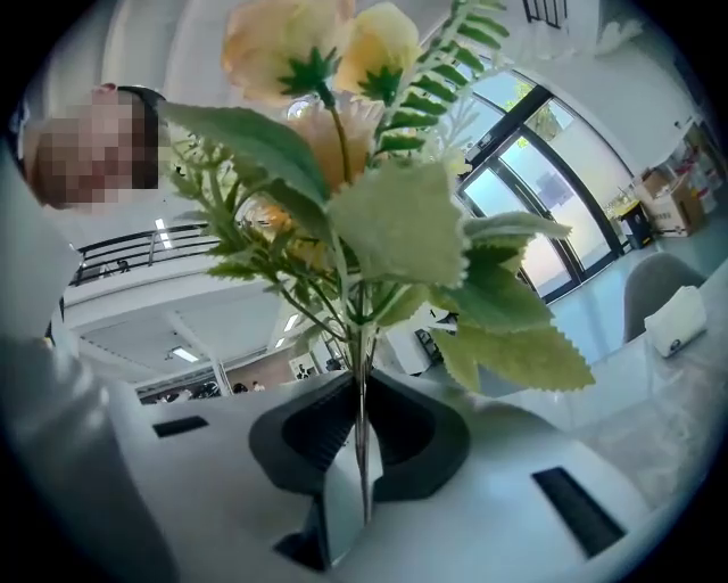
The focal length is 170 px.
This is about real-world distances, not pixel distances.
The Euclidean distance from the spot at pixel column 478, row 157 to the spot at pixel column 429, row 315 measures 2.93 m.
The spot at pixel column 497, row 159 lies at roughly 1.98 m from the camera.
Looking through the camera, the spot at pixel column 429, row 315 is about 3.08 m away.
